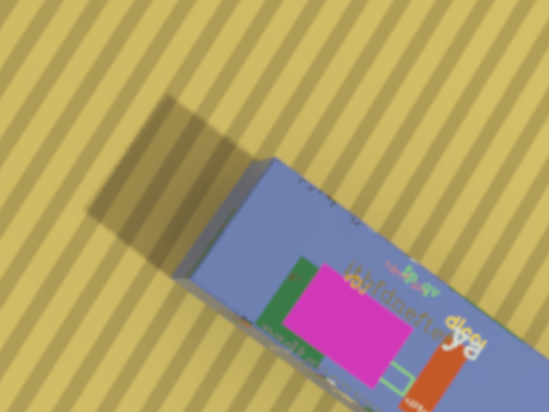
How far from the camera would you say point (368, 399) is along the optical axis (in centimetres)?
45.7

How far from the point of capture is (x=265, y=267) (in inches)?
17.74

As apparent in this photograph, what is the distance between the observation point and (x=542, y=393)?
18.49 inches

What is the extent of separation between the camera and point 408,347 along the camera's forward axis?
46.0 centimetres

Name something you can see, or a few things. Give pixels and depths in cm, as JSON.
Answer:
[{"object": "box", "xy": [460, 393], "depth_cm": 46.3}]

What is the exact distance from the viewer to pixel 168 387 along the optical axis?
477 mm

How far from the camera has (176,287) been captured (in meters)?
0.48
